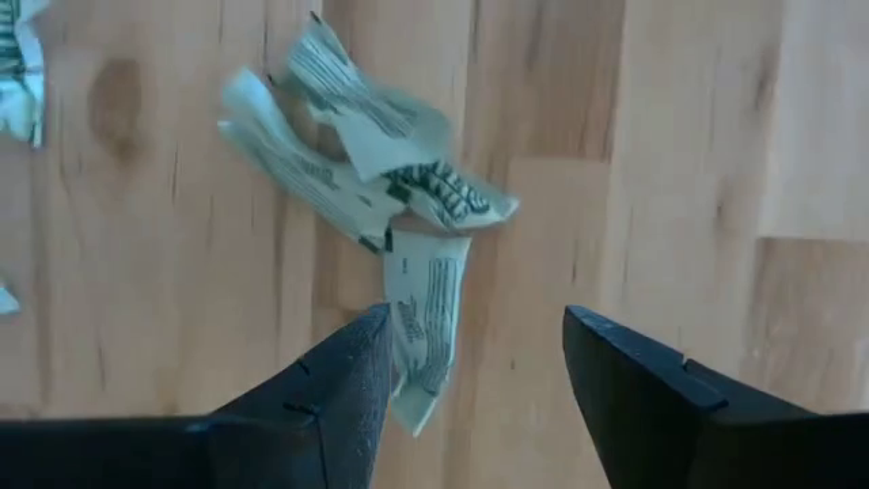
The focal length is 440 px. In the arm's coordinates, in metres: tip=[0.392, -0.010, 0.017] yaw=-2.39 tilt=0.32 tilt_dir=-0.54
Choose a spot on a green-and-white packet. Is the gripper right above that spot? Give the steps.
Green-and-white packet: pixel (424, 264)
Going straight down, the gripper lands at: (480, 302)
Gap right in the image: about -0.016 m
Gap up in the image: about 0.012 m
Image right, in the arm's axes = (cos(yaw), sin(yaw)) = (cos(-2.39), sin(-2.39)) = (-0.731, -0.683)
Image up, in the arm's axes = (-sin(yaw), cos(yaw)) = (0.683, -0.731)
Move = gap right * image right + gap up * image up = -0.016 * (-0.731, -0.683) + 0.012 * (0.683, -0.731) = (0.020, 0.002) m
Goal = tip + move = (0.392, -0.010) + (0.020, 0.002) = (0.412, -0.008) m
Length of the move = sqrt(0.020^2 + 0.002^2) = 0.02010 m
Lined up (within 0.02 m)? 0.02010 >= 0.02, so no
